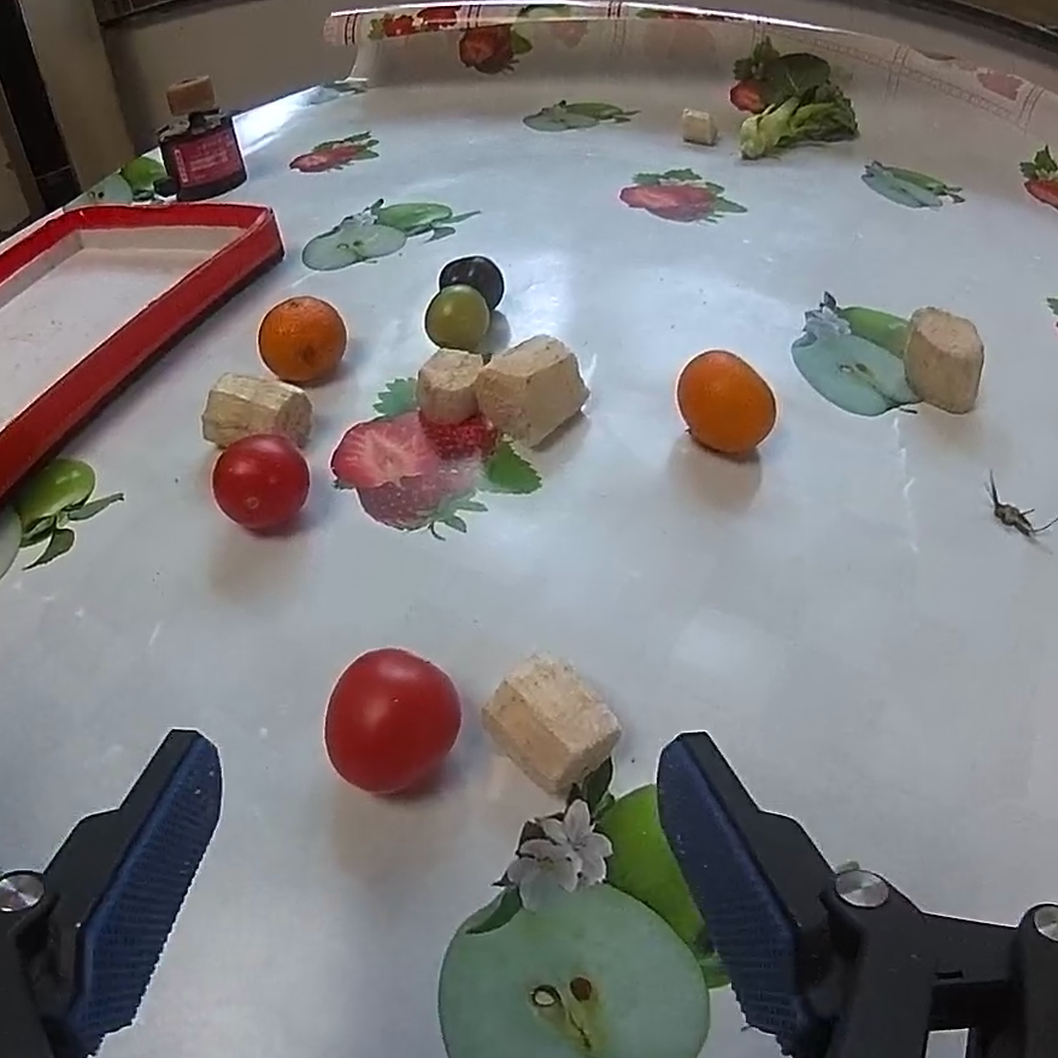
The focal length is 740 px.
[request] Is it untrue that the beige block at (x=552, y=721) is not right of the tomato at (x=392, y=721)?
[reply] yes
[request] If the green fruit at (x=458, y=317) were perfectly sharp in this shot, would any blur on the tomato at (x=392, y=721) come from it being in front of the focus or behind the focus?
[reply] in front of the focus
